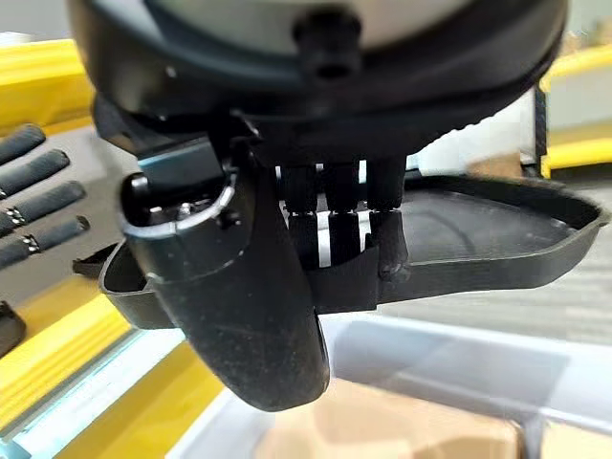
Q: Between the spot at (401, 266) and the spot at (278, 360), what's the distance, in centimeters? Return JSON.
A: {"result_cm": 7.1}
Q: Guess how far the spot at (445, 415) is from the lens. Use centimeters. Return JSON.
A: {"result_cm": 32.0}
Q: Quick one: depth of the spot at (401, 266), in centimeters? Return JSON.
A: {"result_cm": 12.4}
